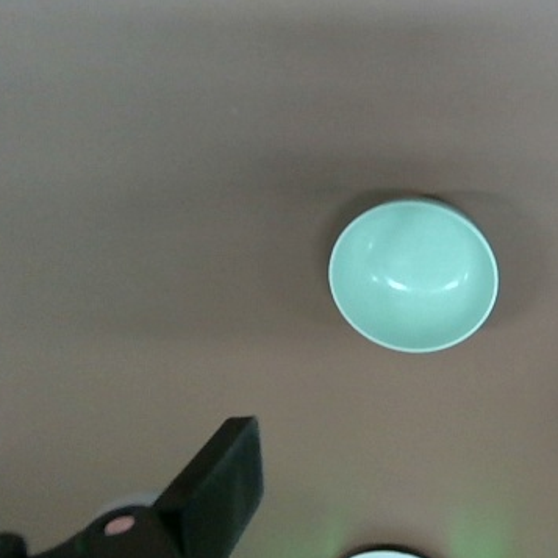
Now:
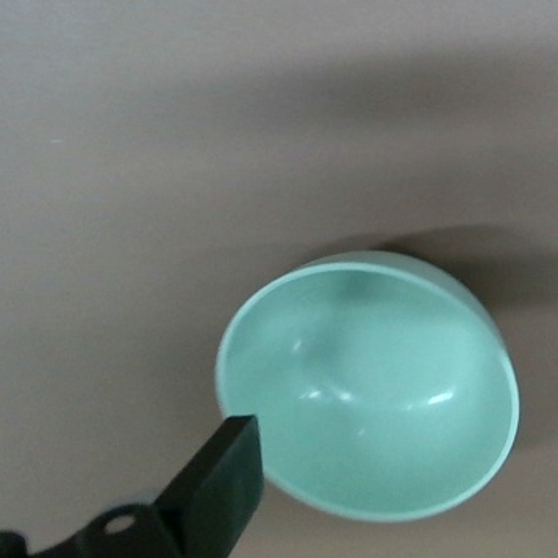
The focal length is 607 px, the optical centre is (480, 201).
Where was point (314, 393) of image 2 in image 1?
[378, 279]
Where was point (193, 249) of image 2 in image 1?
[312, 184]
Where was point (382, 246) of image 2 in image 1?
[425, 195]
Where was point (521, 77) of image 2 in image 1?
[522, 112]
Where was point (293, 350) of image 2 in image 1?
[367, 250]
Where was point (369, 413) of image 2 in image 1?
[405, 293]
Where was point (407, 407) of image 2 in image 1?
[430, 290]
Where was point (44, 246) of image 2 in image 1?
[216, 171]
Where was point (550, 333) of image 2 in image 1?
[516, 256]
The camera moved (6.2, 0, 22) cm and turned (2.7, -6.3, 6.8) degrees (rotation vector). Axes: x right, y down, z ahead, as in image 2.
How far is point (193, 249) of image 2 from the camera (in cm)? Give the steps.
Match in image 1: (312, 184)
Lens distortion: small
Corrected for the turn = (312, 184) rotated by (-2.7, 6.3, -6.8) degrees = (383, 228)
Shift in x = 383 − 193 = 190 px
Pixels from centre = 383 − 480 = -97 px
Depth = (focal length × move right − pixels from centre × move ahead) / shift = (607 × 6.2 − (-97) × 22) / 190 = (3763.4 − (-2134)) / 190 = 5897.4 / 190 = 31.0 cm
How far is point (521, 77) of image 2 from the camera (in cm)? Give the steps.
Match in image 1: (522, 112)
Lens distortion: small
Corrected for the turn = (522, 112) rotated by (-2.7, 6.3, -6.8) degrees = (580, 132)
Shift in x = 580 − 521 = 59 px
Pixels from centre = 580 − 480 = 100 px
Depth = (focal length × move right − pixels from centre × move ahead) / shift = (607 × 6.2 − 100 × 22) / 59 = (3763.4 − 2200) / 59 = 1563.4 / 59 = 26.5 cm
